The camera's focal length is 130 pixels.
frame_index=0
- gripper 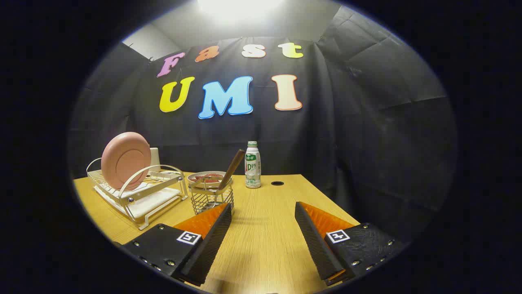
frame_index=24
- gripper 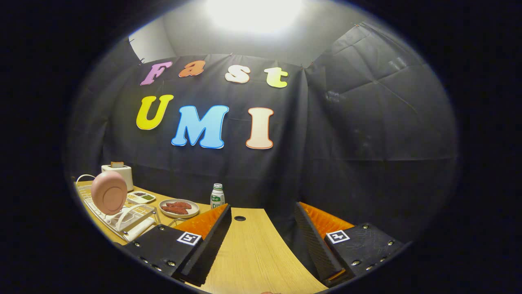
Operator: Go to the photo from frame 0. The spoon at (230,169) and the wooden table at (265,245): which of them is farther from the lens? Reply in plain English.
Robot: The spoon is more distant.
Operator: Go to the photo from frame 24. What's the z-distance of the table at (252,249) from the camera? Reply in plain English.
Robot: Roughly 28.7 cm from the viewpoint.
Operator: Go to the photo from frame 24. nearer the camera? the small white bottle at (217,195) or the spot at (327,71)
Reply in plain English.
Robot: Going with the small white bottle at (217,195).
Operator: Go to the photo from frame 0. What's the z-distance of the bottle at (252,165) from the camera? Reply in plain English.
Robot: I'd say 49.3 cm.
